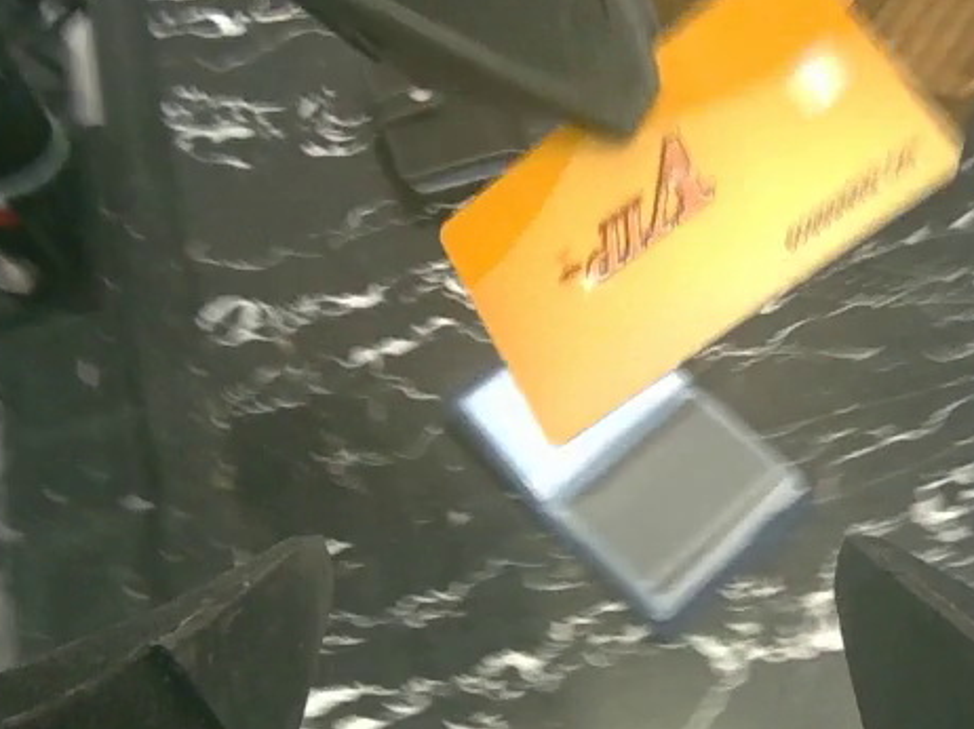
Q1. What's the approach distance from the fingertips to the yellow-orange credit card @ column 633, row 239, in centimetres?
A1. 5.4

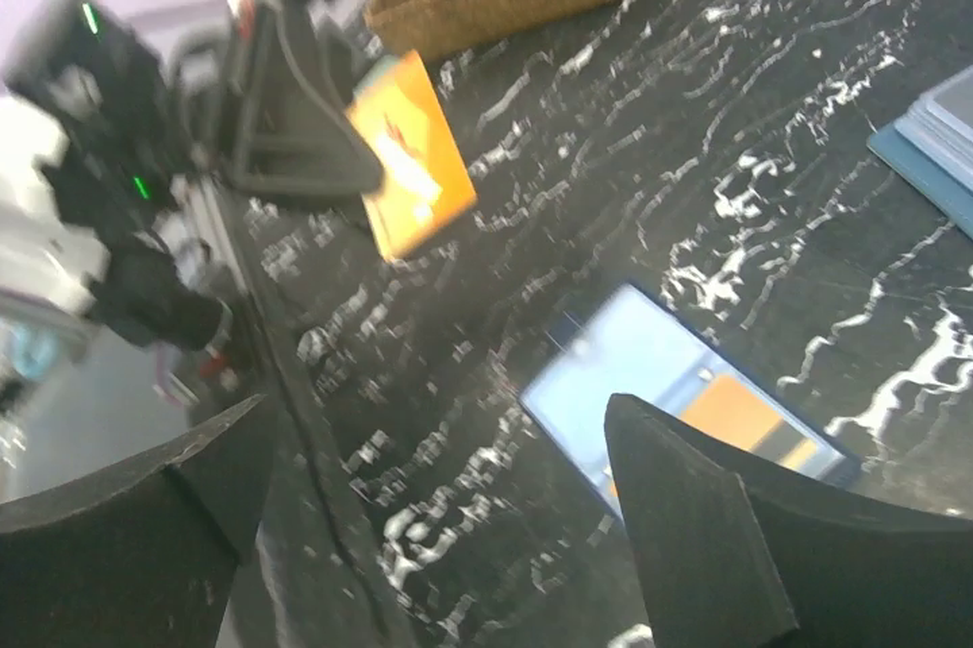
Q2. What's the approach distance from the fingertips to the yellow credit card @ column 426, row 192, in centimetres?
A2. 13.1

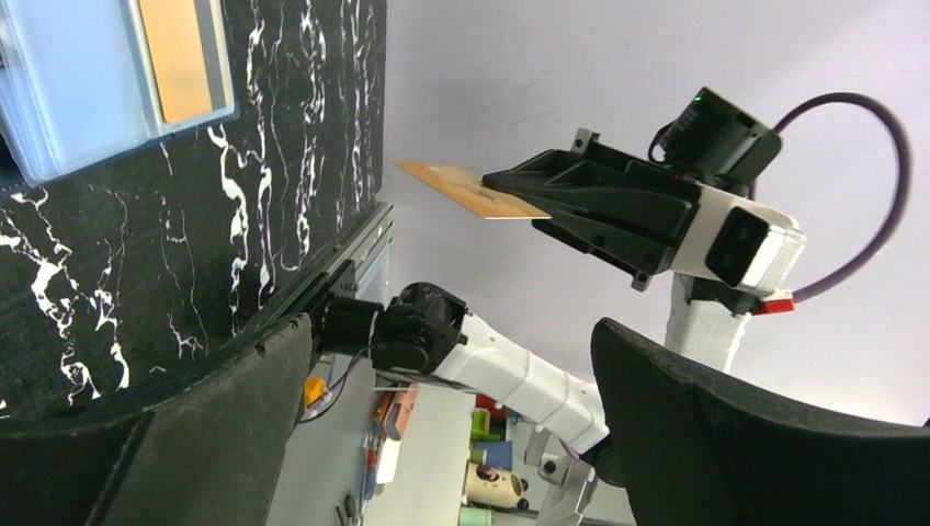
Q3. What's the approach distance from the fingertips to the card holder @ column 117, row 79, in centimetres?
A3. 10.5

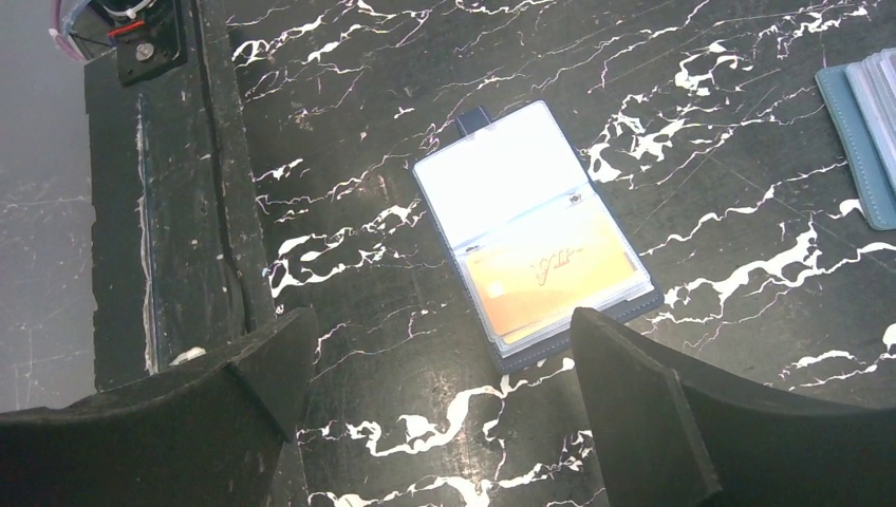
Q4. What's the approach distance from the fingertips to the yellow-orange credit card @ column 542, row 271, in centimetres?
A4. 8.5

